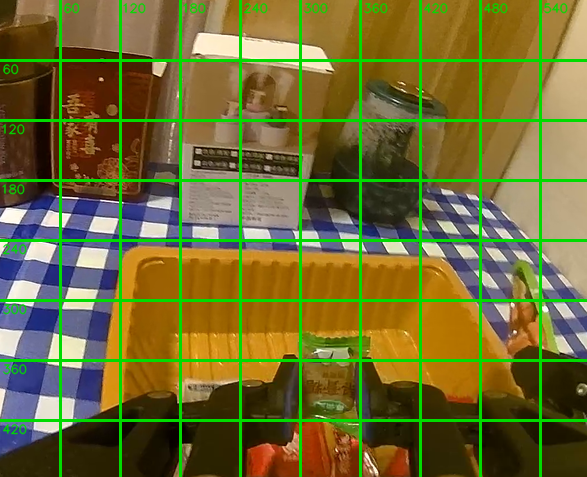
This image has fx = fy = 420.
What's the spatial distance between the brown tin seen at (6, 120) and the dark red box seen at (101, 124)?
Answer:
~10.6 cm
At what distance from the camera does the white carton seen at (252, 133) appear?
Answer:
~39.8 cm
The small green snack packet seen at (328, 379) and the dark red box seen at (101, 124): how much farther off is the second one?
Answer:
~23.9 cm
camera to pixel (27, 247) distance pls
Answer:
~35.0 cm
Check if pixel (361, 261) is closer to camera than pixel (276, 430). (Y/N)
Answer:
N
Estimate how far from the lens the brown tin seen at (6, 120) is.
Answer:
~34.4 cm
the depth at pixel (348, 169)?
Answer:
~49.8 cm
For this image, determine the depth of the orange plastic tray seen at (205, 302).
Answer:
~31.8 cm
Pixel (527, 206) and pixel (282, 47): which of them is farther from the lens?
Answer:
pixel (527, 206)
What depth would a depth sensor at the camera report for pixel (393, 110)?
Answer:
~44.4 cm
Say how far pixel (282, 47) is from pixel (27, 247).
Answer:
~32.2 cm
